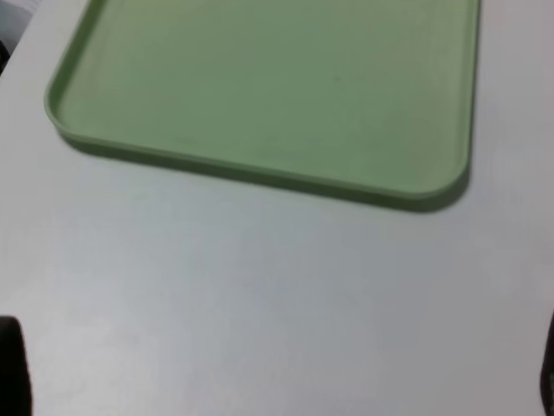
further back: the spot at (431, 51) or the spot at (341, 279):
The spot at (431, 51).
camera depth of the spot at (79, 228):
38 cm.
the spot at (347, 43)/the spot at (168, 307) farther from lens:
The spot at (347, 43).
